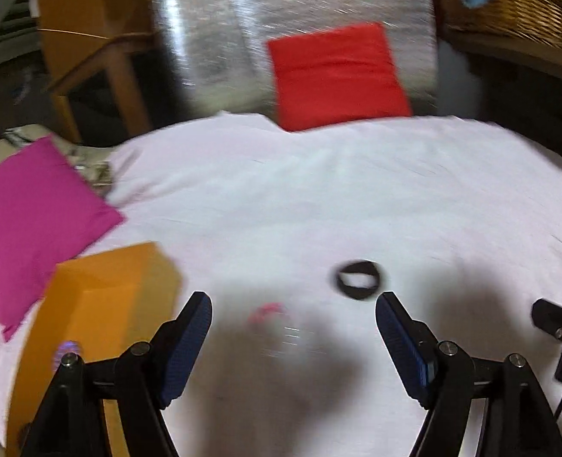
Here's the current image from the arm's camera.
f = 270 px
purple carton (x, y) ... no purple carton in this image
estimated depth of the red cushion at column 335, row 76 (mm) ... 680
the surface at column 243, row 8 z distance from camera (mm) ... 672
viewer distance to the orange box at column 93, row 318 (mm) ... 269
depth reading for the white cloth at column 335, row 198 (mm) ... 354
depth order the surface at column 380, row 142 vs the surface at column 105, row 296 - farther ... surface at column 380, row 142
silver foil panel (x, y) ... column 248, row 25
